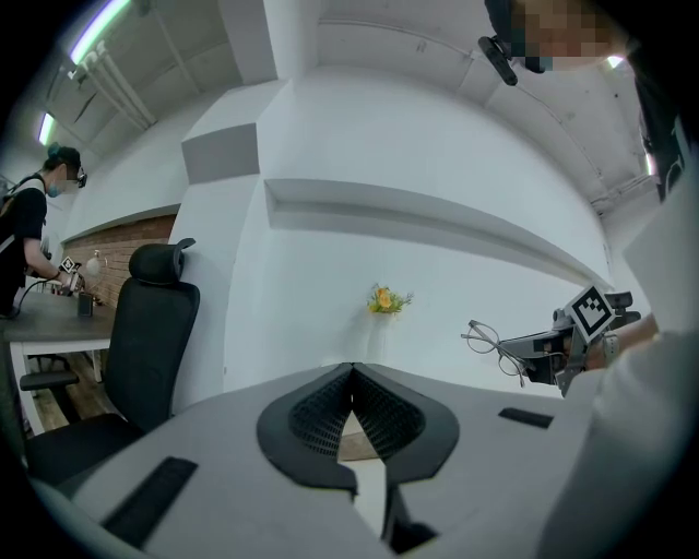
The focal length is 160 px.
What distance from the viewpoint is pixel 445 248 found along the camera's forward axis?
76.8 cm

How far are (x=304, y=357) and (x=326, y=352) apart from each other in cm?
9.4

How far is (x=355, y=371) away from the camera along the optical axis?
0.102 m

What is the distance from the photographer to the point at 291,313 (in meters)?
0.655

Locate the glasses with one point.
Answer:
[492, 341]

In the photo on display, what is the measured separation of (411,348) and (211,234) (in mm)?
933

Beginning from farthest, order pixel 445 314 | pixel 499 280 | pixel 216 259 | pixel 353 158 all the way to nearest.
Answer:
1. pixel 499 280
2. pixel 445 314
3. pixel 353 158
4. pixel 216 259

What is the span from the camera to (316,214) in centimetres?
74.1

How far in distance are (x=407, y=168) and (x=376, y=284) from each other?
21.52 inches

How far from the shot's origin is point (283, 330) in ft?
2.102

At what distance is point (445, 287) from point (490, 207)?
1.601ft

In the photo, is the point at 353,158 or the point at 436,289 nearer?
the point at 353,158

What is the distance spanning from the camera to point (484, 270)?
77.0 cm

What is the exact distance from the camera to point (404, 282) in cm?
71.8

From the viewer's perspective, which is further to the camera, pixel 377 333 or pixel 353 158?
pixel 353 158

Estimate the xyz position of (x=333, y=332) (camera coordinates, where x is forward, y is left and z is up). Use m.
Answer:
(0.656, 0.068, -0.216)

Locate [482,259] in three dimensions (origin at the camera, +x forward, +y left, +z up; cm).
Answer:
(78.0, -74.3, 11.8)

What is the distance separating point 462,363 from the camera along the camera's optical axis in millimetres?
673
